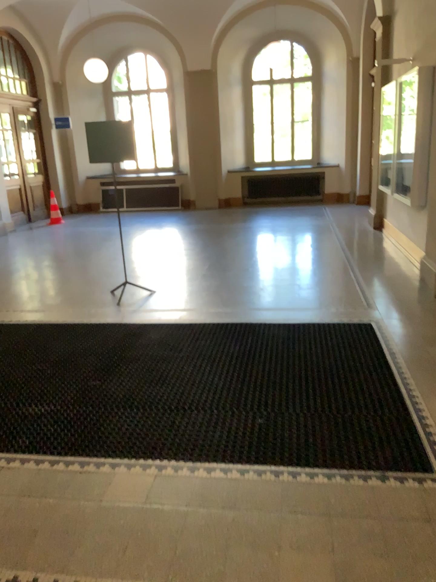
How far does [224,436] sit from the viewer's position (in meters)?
2.61

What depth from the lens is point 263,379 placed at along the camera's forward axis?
10.5ft

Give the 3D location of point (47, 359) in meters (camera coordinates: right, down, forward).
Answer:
(-1.30, 0.57, 3.73)

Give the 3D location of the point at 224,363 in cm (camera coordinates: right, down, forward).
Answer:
(6, 57, 348)

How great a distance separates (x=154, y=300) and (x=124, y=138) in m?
1.65

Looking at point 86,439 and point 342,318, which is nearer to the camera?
point 86,439

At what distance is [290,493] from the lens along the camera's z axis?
85.1 inches

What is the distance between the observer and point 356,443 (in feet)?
8.15

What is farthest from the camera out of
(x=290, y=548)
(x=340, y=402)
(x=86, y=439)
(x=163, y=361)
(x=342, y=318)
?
(x=342, y=318)

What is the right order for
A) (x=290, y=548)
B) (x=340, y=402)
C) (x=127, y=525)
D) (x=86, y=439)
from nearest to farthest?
1. (x=290, y=548)
2. (x=127, y=525)
3. (x=86, y=439)
4. (x=340, y=402)

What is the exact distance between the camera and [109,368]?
11.5 feet

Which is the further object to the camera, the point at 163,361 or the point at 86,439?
the point at 163,361

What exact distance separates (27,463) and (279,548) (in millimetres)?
1345

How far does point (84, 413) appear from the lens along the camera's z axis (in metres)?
2.90

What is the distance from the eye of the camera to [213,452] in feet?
8.13

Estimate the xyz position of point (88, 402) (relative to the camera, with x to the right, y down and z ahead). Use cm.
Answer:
(-80, 73, 304)

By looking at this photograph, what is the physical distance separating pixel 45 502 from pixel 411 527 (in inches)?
61.4

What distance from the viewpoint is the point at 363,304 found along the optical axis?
4547 mm

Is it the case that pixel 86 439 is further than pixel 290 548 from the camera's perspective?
Yes

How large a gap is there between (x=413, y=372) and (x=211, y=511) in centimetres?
175

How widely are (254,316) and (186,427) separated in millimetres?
1835

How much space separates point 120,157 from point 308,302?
93.9 inches

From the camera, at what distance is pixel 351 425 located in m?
2.64
